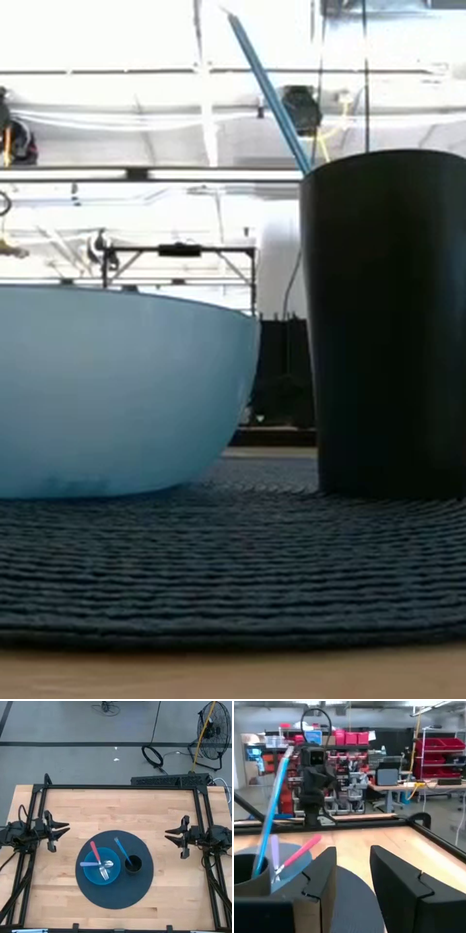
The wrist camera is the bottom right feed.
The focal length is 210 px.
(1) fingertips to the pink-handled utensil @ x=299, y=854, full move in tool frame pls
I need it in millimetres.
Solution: 77 millimetres to the left, 163 millimetres down and 275 millimetres forward.
